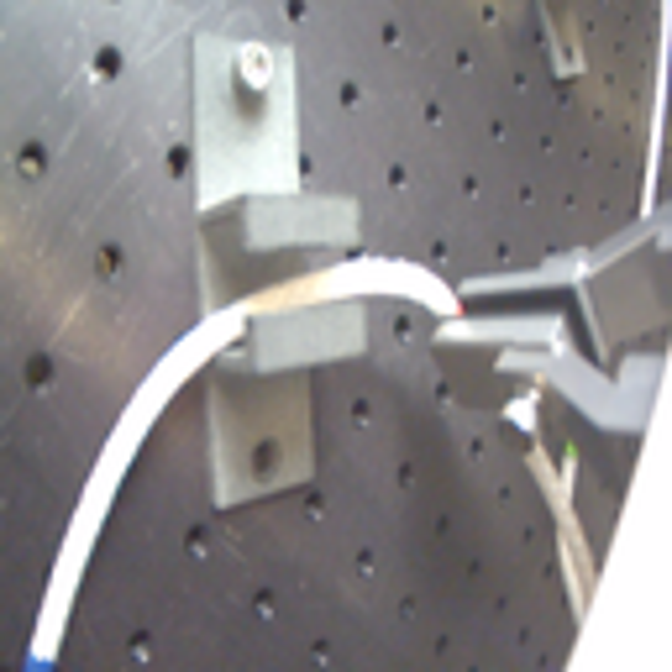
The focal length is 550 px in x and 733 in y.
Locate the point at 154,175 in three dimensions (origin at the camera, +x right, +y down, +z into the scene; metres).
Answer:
(-0.043, -0.028, 0.120)

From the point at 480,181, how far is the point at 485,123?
0.017 meters

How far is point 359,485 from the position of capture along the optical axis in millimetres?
158

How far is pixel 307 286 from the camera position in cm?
12.6

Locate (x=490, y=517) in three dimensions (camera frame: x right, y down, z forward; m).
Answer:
(0.056, 0.049, 0.196)

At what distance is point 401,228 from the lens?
166 mm

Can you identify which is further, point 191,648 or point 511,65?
point 511,65

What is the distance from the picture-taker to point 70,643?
109 millimetres

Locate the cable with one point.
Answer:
[128,427]

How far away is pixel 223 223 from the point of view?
0.380 ft

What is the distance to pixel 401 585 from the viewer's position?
0.169 metres

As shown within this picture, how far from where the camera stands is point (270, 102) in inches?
5.27

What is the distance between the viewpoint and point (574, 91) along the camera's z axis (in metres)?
0.231

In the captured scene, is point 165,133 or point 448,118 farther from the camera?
point 448,118

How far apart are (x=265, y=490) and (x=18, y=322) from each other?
6.6 centimetres

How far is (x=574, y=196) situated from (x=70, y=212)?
205 mm

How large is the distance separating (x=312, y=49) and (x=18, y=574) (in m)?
0.124

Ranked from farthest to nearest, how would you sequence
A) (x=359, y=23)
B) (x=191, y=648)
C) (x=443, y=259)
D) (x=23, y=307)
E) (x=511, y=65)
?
(x=511, y=65), (x=443, y=259), (x=359, y=23), (x=191, y=648), (x=23, y=307)
